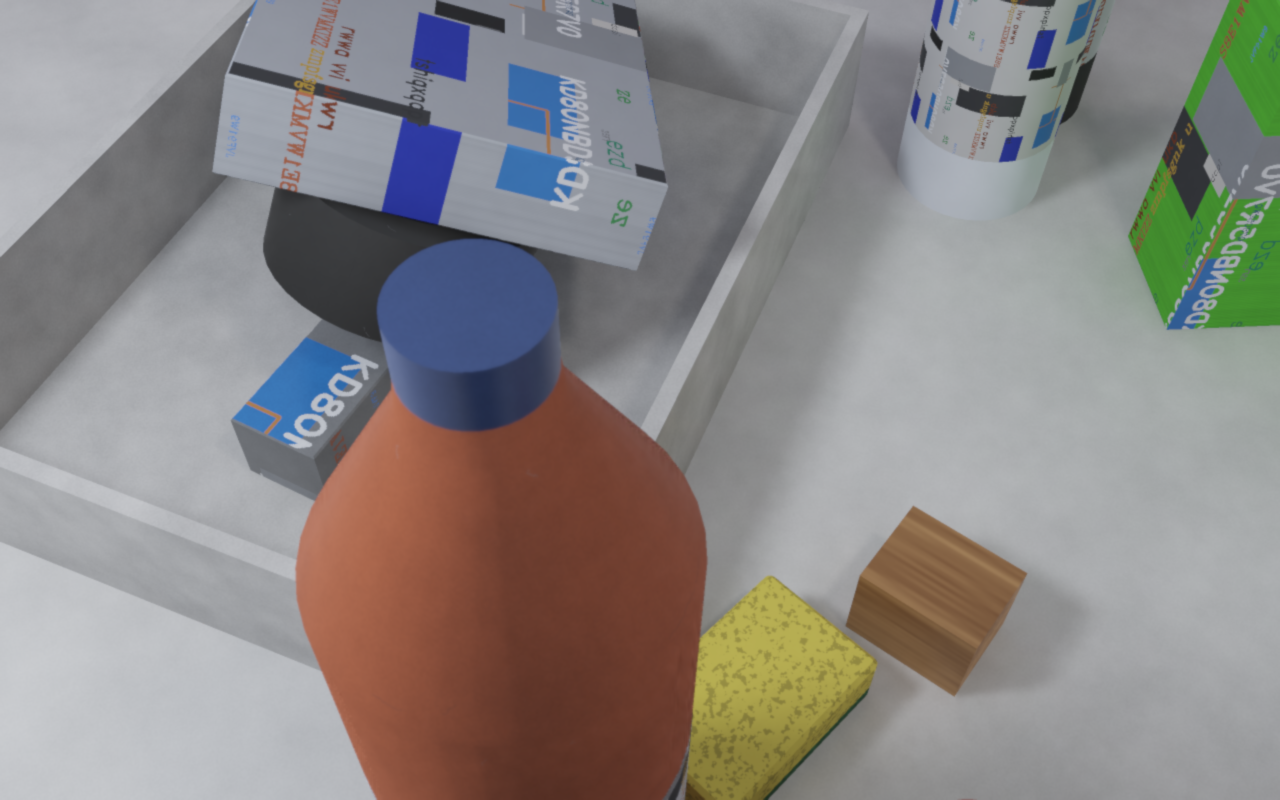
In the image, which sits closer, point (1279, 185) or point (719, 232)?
point (1279, 185)

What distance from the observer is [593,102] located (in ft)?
1.745

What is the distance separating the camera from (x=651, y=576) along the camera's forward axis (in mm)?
254

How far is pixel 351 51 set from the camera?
499 millimetres

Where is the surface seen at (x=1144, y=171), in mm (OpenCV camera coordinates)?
(273, -124, 696)

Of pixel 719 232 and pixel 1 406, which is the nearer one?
pixel 1 406

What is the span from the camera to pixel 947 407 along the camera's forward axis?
1.953 feet

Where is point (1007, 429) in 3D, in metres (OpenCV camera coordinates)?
(0.168, 0.013, 0.588)

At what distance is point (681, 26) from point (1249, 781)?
45.9cm

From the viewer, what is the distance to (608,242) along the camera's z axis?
1.675ft

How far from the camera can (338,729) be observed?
0.496 meters

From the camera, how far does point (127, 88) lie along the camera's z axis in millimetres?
731

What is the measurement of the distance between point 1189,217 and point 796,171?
0.183 meters

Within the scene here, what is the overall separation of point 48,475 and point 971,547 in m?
0.351

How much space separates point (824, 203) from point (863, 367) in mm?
112

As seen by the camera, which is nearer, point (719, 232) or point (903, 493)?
point (903, 493)

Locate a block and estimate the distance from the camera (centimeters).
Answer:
(933, 599), 48.7 centimeters

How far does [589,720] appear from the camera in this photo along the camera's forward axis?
0.826 ft
